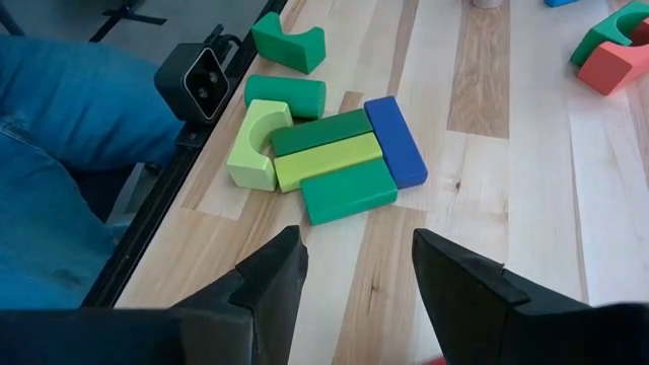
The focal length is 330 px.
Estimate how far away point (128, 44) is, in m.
1.756
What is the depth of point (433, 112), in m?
0.266
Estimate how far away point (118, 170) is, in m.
0.723
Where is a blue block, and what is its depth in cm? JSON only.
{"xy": [402, 156], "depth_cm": 22.9}
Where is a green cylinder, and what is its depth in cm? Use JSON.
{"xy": [300, 92], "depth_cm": 25.2}
